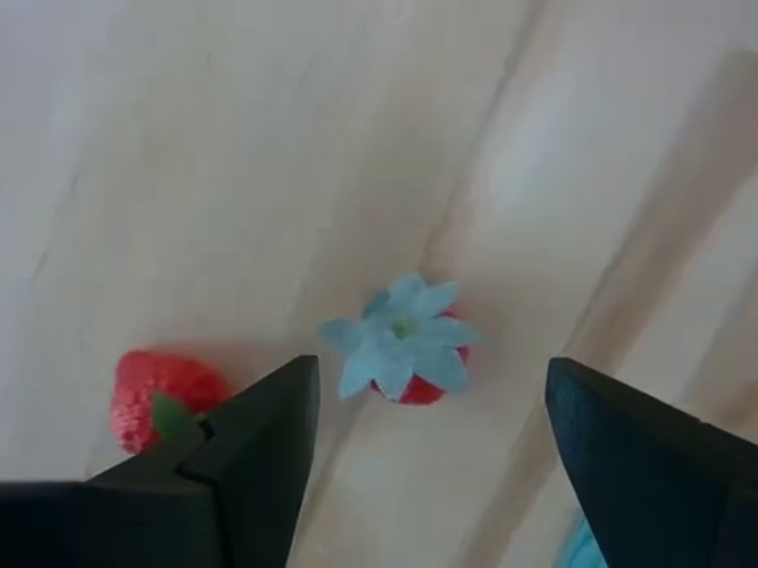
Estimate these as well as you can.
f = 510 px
Direction to move the gripper sideways, away from the green leaf @ (171,415): right.
The translation of the red strawberry @ (153,371) that puts it where the green leaf @ (171,415) is, in camera coordinates, is 8 millimeters right, 11 millimeters down and 7 millimeters back.
